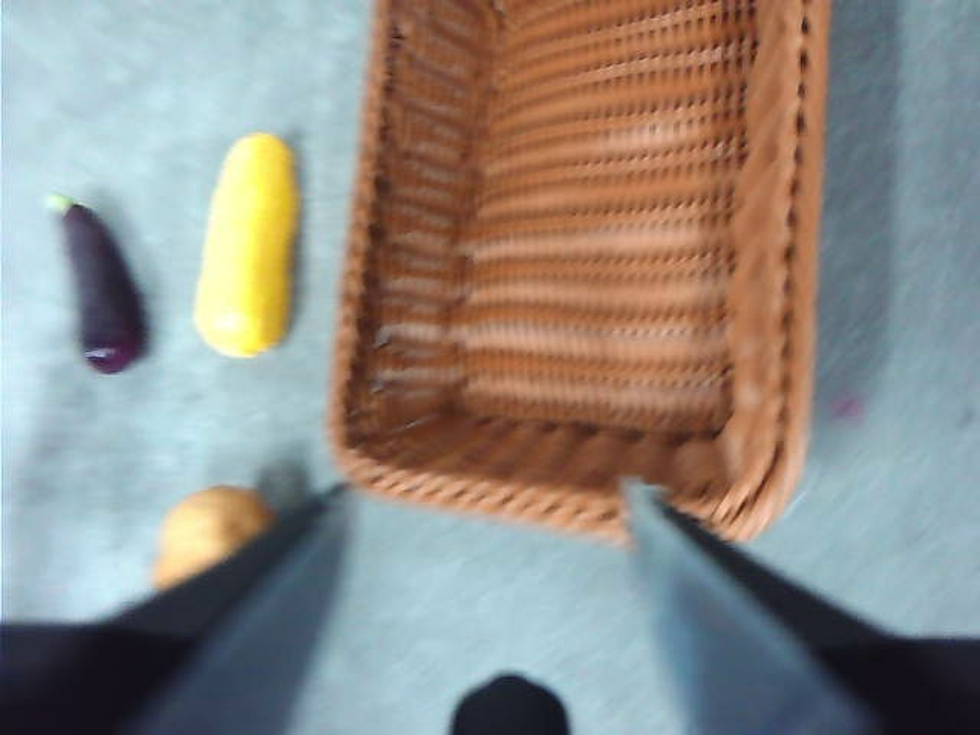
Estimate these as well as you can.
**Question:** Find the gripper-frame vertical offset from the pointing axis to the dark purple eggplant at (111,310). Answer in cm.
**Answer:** 5.6 down

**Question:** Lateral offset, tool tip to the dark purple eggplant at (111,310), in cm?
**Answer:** 25.0 left

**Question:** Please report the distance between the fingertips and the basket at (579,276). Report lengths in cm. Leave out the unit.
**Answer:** 19.0

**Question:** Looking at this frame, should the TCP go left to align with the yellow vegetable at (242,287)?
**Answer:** Yes

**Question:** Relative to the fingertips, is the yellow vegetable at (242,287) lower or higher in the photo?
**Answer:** Higher

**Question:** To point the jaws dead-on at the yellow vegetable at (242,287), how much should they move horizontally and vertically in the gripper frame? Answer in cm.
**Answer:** 14.3 left; 2.6 down

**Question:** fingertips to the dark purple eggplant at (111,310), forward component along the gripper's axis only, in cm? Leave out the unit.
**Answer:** 31.4

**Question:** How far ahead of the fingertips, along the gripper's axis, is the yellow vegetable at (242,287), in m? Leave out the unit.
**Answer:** 0.258

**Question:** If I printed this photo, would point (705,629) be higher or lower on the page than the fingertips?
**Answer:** Lower

